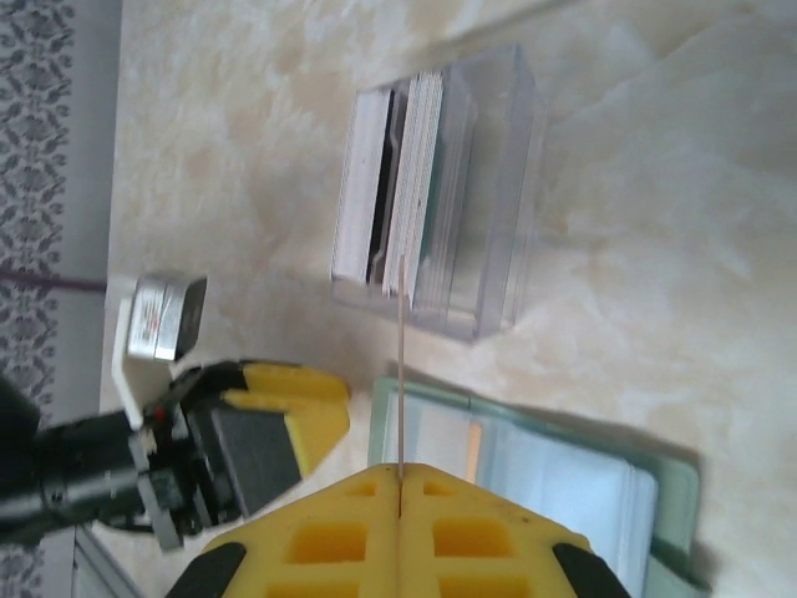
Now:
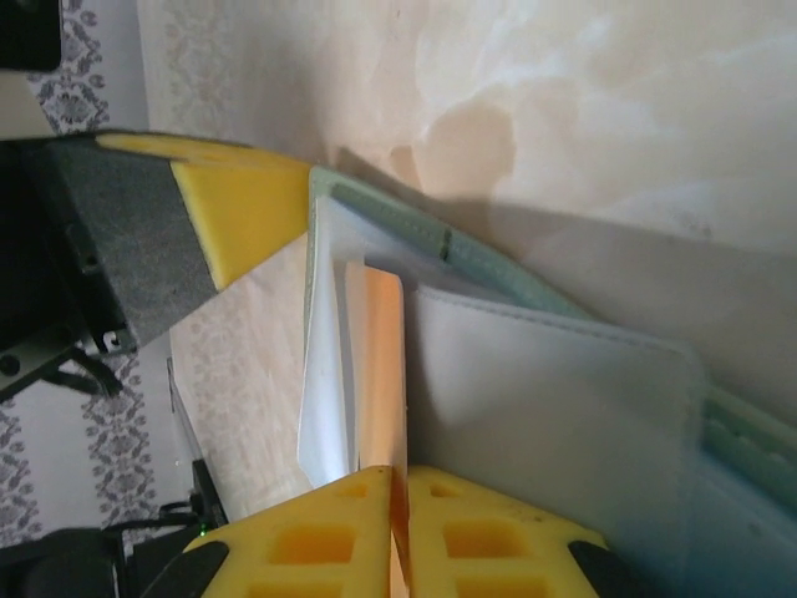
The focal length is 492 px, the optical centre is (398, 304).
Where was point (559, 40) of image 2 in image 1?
[490, 380]
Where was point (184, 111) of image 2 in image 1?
hidden
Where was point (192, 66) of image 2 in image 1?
[209, 287]
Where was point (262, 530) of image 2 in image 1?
on the gripper
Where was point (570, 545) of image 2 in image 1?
on the gripper
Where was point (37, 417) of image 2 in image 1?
out of view
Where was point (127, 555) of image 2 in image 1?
out of view
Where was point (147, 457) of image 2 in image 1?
out of view
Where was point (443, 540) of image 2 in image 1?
on the gripper
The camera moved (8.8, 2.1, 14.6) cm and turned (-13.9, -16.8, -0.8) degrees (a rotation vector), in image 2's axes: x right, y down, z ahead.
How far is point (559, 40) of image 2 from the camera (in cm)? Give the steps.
In image 1: (490, 380)
Lens distortion: small
Without the rotation = (490, 380) rotated by (13.9, 16.8, 0.8) degrees = (652, 263)
Disparity in y = 263 - 40 = 223 px
Pixels from centre = 263 - 304 = -41 px
Depth = (focal length * move down - pixels from centre * move ahead) / disparity = (492 * 2.1 - (-41) * 14.6) / 223 = (1033.2 - (-598.6)) / 223 = 1631.8 / 223 = 7.3 cm
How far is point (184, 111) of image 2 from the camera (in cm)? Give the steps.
In image 1: hidden, so can't triangulate
Estimated depth: about 32.7 cm
